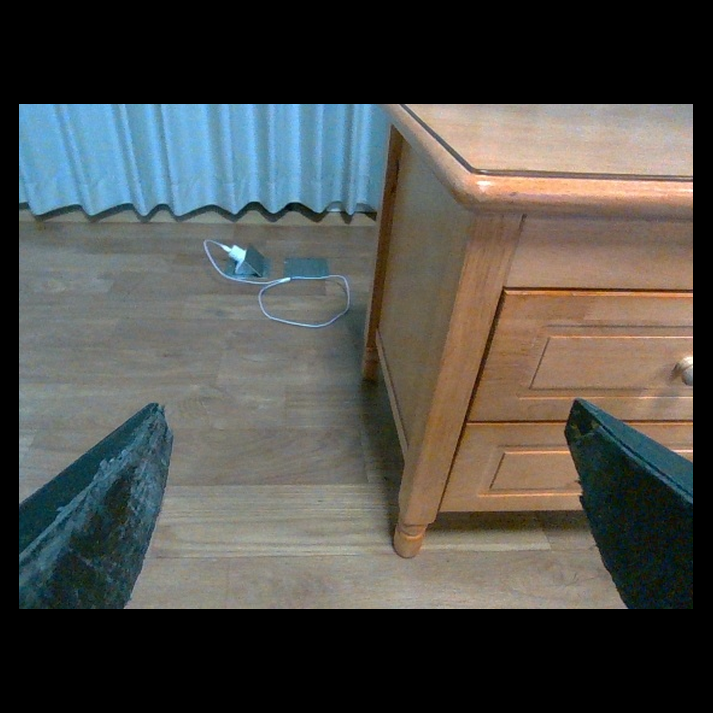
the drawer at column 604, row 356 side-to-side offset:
right: 25.3cm
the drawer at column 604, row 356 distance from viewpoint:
43.3cm
